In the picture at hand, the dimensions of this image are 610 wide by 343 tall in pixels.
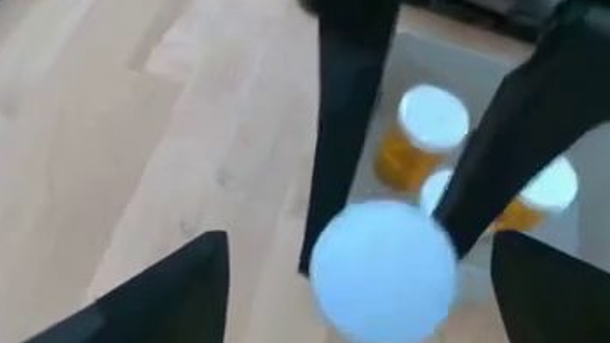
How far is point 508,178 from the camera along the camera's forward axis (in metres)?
0.126

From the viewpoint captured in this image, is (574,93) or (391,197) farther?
(391,197)

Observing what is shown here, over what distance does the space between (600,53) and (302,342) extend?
0.858ft

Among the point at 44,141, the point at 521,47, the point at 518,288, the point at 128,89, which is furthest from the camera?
the point at 521,47

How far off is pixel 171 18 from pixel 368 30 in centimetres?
34.8

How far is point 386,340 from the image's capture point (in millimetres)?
97

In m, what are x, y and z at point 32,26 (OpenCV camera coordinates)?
(-0.199, -0.106, 0.411)

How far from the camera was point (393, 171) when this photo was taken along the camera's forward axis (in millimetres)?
366

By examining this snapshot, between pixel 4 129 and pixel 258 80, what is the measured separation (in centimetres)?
17.5

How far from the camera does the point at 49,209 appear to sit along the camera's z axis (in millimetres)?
345

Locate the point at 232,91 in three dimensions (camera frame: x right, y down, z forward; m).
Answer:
(-0.053, -0.059, 0.413)

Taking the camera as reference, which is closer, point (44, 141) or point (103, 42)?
point (44, 141)

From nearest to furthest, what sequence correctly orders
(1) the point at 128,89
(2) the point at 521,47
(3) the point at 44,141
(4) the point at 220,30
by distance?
(3) the point at 44,141
(1) the point at 128,89
(4) the point at 220,30
(2) the point at 521,47

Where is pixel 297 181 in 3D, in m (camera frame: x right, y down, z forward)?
(-0.005, 0.007, 0.386)

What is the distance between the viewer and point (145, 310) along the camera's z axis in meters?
0.073

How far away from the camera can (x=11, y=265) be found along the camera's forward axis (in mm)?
325

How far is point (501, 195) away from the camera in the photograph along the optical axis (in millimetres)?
127

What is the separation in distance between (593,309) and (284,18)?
416mm

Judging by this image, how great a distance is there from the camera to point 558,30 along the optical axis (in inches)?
4.62

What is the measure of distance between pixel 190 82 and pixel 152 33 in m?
0.054

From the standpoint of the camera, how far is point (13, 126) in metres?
0.368

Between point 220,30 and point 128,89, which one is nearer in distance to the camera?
point 128,89
